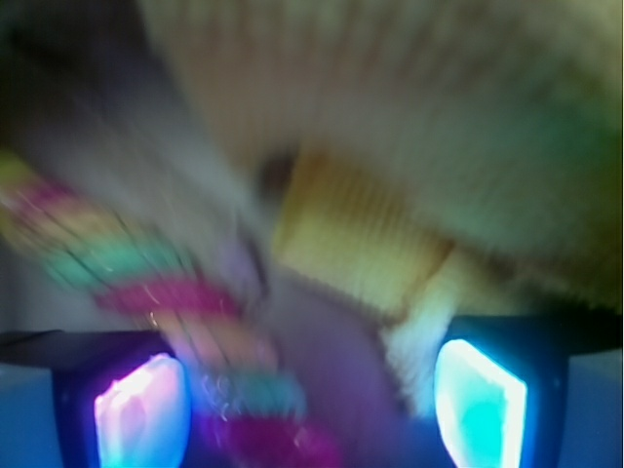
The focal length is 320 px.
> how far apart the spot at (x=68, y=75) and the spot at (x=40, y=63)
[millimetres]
9 millimetres
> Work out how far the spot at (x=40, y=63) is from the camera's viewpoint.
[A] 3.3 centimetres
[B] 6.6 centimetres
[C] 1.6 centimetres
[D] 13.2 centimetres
B
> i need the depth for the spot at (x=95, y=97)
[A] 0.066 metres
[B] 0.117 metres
A
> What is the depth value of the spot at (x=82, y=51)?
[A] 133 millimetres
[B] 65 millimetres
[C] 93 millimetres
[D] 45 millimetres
B
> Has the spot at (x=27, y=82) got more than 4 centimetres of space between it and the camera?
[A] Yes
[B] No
A
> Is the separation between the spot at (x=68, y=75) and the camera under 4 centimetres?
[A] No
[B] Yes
A
